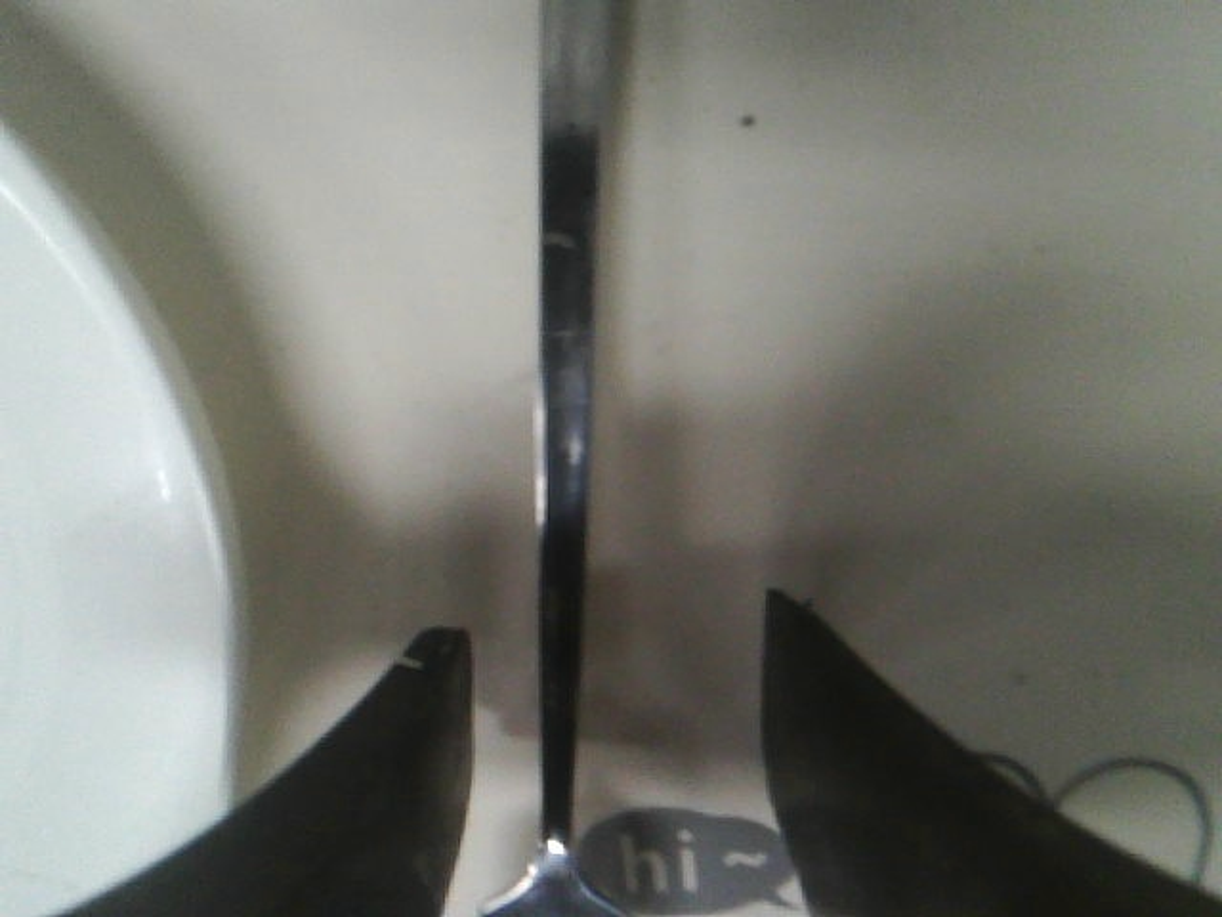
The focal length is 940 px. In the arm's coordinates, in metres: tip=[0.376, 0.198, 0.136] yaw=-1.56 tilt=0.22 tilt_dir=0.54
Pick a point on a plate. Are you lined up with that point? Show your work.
Plate: at (117, 572)
Going straight down, the gripper lands at: (639, 648)
Gap right in the picture: about -0.069 m
Gap up in the picture: about 0.014 m
Picture right, in the arm's axes = (cos(yaw), sin(yaw)) = (cos(-1.56), sin(-1.56)) = (0.011, -1.000)
Picture up, in the arm's axes = (-sin(yaw), cos(yaw)) = (1.000, 0.011)
Move = gap right * picture right + gap up * picture up = -0.069 * (0.011, -1.000) + 0.014 * (1.000, 0.011) = (0.013, 0.069) m
Target = tip + move = (0.376, 0.198) + (0.013, 0.069) = (0.389, 0.267) m
Length of the move = sqrt(0.013^2 + 0.069^2) = 0.070 m
Lined up (within 0.02 m)? 0.070 >= 0.02, so no
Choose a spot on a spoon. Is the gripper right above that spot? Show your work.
Spoon: at (554, 887)
Going straight down, the gripper lands at: (639, 648)
Gap right in the picture: about -0.010 m
Gap up in the picture: about -0.030 m
Picture right, in the arm's axes = (cos(yaw), sin(yaw)) = (cos(-1.56), sin(-1.56)) = (0.011, -1.000)
Picture up, in the arm's axes = (-sin(yaw), cos(yaw)) = (1.000, 0.011)
Move = gap right * picture right + gap up * picture up = -0.010 * (0.011, -1.000) + (-0.030) * (1.000, 0.011) = (-0.030, 0.010) m
Target = tip + move = (0.376, 0.198) + (-0.030, 0.010) = (0.346, 0.208) m
Length of the move = sqrt((-0.030)^2 + 0.010^2) = 0.032 m
Lined up (within 0.02 m)? 0.032 >= 0.02, so no
